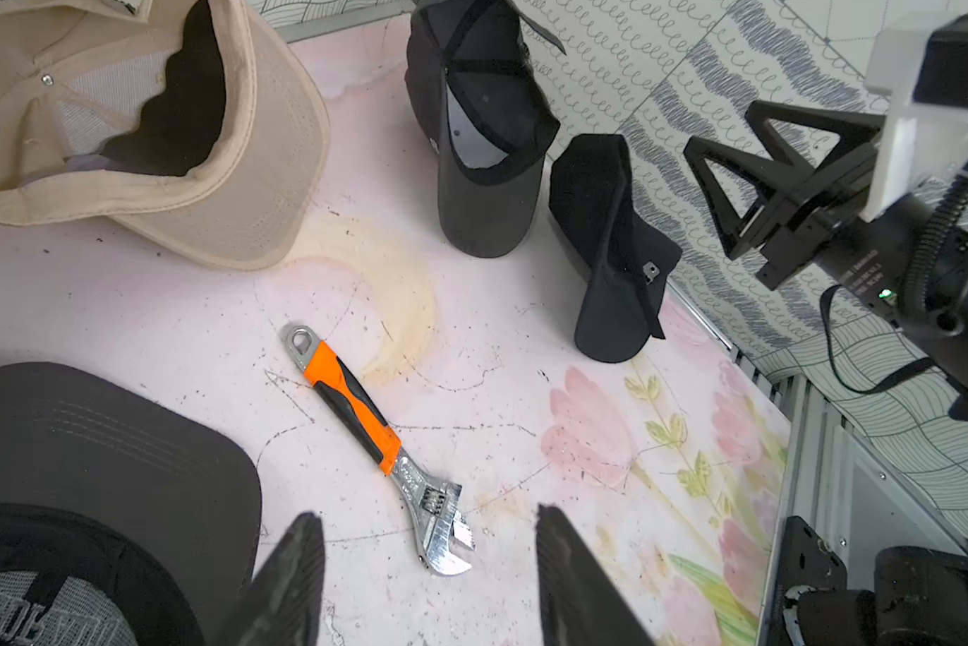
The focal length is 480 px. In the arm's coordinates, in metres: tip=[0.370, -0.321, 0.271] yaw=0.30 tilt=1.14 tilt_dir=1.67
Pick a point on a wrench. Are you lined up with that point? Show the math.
Wrench: pixel (371, 428)
Spot straight below the gripper: (264, 605)
Gap right in the image ≈ 0.054 m
Gap up in the image ≈ 0.100 m
Image right, in the arm's axes = (cos(yaw), sin(yaw)) = (cos(0.30), sin(0.30)) = (0.955, 0.296)
Image up, in the arm's axes = (-sin(yaw), cos(yaw)) = (-0.296, 0.955)
Move = gap right × image right + gap up × image up = 0.054 × (0.955, 0.296) + 0.100 × (-0.296, 0.955) = (0.022, 0.111) m
Target = tip + move = (0.370, -0.321) + (0.022, 0.111) = (0.392, -0.210) m
Length of the move = √(0.022² + 0.111²) = 0.113 m
Lined up (within 0.02 m)? 0.113 ≥ 0.02, so no
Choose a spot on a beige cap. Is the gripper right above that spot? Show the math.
Beige cap: pixel (70, 98)
Spot straight below the gripper: (264, 605)
Gap right in the image ≈ -0.210 m
Gap up in the image ≈ 0.304 m
Image right, in the arm's axes = (cos(yaw), sin(yaw)) = (cos(0.30), sin(0.30)) = (0.955, 0.296)
Image up, in the arm's axes = (-sin(yaw), cos(yaw)) = (-0.296, 0.955)
Move = gap right × image right + gap up × image up = -0.210 × (0.955, 0.296) + 0.304 × (-0.296, 0.955) = (-0.291, 0.228) m
Target = tip + move = (0.370, -0.321) + (-0.291, 0.228) = (0.079, -0.093) m
Length of the move = √((-0.291)² + 0.228²) = 0.370 m
Lined up (within 0.02 m)? 0.370 ≥ 0.02, so no
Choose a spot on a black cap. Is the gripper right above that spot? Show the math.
Black cap: pixel (613, 238)
Spot straight below the gripper: (264, 605)
Gap right in the image ≈ 0.264 m
Gap up in the image ≈ 0.278 m
Image right, in the arm's axes = (cos(yaw), sin(yaw)) = (cos(0.30), sin(0.30)) = (0.955, 0.296)
Image up, in the arm's axes = (-sin(yaw), cos(yaw)) = (-0.296, 0.955)
Move = gap right × image right + gap up × image up = 0.264 × (0.955, 0.296) + 0.278 × (-0.296, 0.955) = (0.170, 0.344) m
Target = tip + move = (0.370, -0.321) + (0.170, 0.344) = (0.540, 0.023) m
Length of the move = √(0.170² + 0.344²) = 0.384 m
Lined up (within 0.02 m)? 0.384 ≥ 0.02, so no
